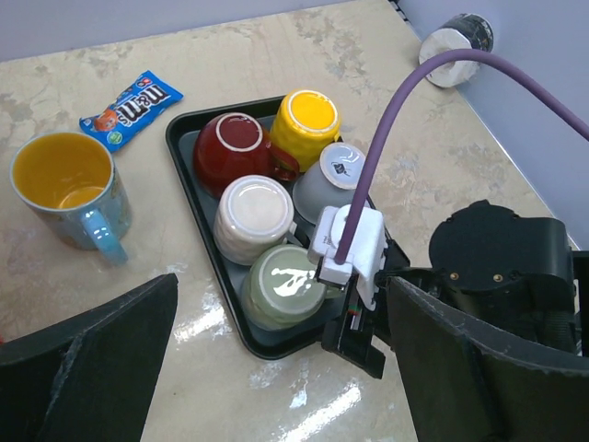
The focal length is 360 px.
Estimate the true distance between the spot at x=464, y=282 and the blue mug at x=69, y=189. 42.0 cm
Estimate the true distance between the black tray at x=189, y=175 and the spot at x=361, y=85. 35.1 cm
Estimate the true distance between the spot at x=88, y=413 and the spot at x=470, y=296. 18.1 cm
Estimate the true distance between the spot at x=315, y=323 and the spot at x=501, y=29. 62.5 cm
